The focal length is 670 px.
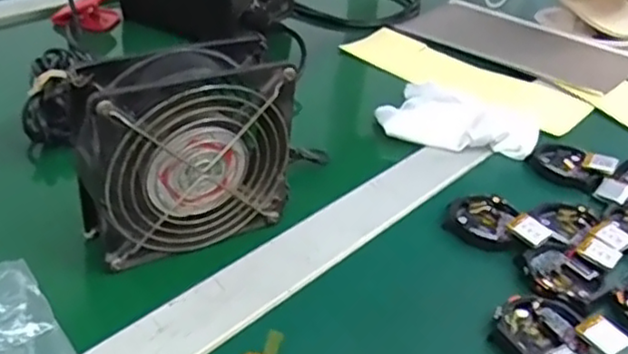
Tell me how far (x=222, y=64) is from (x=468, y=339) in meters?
0.22

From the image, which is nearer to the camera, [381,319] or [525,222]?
[381,319]

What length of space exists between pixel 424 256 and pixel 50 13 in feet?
1.58

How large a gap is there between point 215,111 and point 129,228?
8.3cm

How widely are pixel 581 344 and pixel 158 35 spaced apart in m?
0.51

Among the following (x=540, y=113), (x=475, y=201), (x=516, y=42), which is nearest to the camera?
(x=475, y=201)

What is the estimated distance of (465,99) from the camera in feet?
1.86

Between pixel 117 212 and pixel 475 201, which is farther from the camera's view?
pixel 475 201

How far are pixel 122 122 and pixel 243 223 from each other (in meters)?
0.12

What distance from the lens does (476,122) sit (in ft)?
1.78

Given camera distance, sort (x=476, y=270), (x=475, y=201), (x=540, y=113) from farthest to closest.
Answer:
(x=540, y=113) > (x=475, y=201) > (x=476, y=270)

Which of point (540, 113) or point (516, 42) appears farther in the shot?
point (516, 42)

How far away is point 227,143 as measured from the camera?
1.284 ft

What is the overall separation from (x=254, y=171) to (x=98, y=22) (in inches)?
14.85

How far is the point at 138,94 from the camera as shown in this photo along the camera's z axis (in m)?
0.35

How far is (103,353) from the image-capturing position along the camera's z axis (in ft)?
1.12

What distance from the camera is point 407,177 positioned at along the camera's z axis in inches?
19.97

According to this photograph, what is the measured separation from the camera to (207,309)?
1.222 ft

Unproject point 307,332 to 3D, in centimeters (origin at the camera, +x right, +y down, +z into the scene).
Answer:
(-0.4, 8.6, 37.1)

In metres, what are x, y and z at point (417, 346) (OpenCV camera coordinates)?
(0.059, 0.097, 0.383)

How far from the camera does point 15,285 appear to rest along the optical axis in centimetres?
32.1

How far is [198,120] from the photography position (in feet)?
1.24

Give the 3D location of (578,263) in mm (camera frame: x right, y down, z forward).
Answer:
(170, 56, 431)
